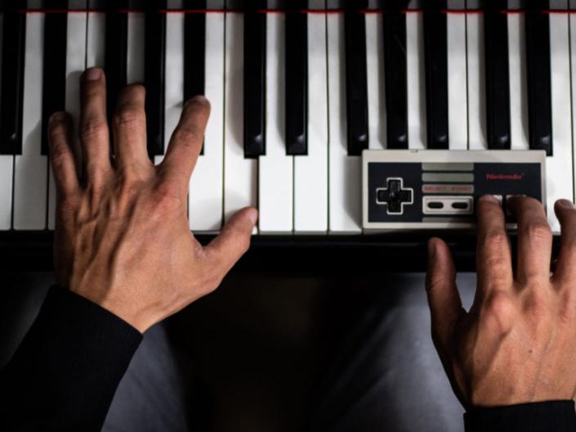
Need the bigger of the nes controller at [444, 186] and the white piano key at [559, 119].
Answer: The white piano key, by longest dimension.
distance from camera to the nes controller at [444, 186]?
Answer: The depth is 59.5 centimeters.
Can you tell how far the white piano key at [559, 119] is from the camera?
Answer: 60.1 centimeters from the camera.
